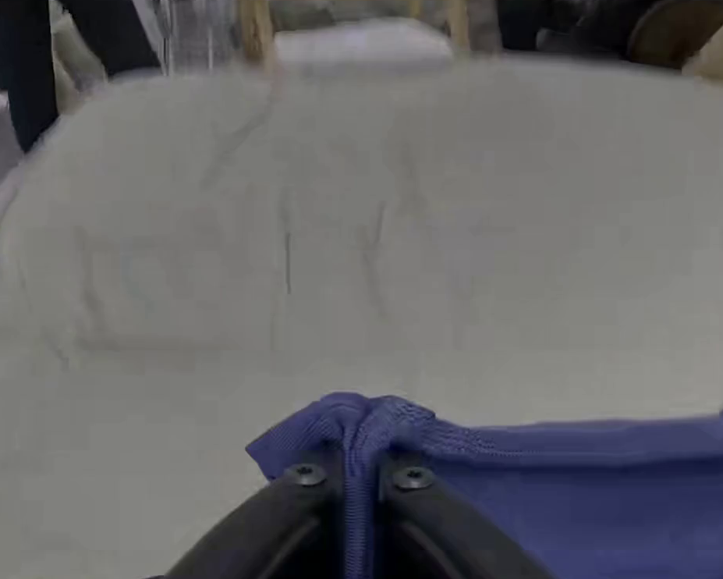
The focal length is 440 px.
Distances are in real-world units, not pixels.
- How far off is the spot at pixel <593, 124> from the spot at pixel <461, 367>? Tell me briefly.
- Best guess: 20.6 inches.
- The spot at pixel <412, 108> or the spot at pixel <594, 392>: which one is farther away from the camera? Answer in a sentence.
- The spot at pixel <412, 108> is further away.
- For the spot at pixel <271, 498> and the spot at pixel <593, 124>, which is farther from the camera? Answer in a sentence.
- The spot at pixel <593, 124> is deeper.
